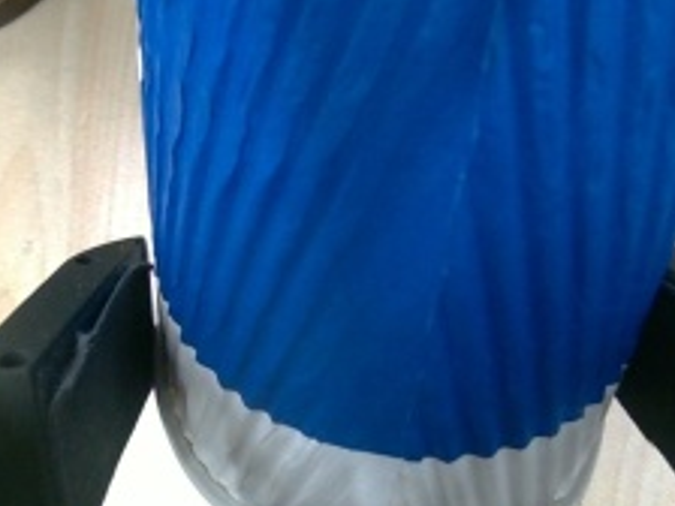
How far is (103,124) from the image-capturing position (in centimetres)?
18.0

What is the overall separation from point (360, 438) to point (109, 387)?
0.033 meters

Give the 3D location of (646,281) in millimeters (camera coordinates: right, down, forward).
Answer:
(31, 3, 68)

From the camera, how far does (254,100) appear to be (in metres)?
0.051

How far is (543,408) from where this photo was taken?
6.6cm

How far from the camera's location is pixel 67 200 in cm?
18.2

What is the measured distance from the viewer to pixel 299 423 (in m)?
0.065

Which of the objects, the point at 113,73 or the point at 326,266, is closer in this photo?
the point at 326,266

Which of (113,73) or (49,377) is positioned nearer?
(49,377)

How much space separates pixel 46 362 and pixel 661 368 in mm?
71

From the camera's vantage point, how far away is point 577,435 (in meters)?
0.072

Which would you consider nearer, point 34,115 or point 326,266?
point 326,266

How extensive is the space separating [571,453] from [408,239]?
3.7cm

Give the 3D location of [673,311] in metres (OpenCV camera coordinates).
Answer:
(0.040, 0.007, 0.078)

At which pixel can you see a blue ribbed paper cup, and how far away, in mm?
[432, 146], 49 mm

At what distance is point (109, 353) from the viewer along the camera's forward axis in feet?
0.255

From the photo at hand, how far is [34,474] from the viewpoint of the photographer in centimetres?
6.5

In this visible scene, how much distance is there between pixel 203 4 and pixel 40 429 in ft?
0.142
